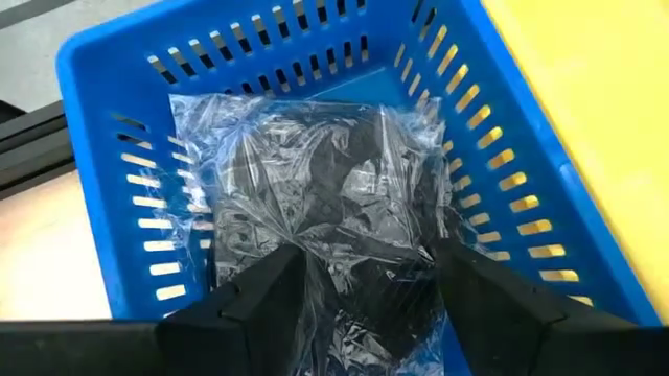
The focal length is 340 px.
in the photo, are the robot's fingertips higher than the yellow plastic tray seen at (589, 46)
no
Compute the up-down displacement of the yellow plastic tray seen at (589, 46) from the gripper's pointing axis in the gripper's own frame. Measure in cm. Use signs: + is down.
-6.5
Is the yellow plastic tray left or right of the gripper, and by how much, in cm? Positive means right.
+9.7
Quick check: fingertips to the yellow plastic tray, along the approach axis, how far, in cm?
5.9
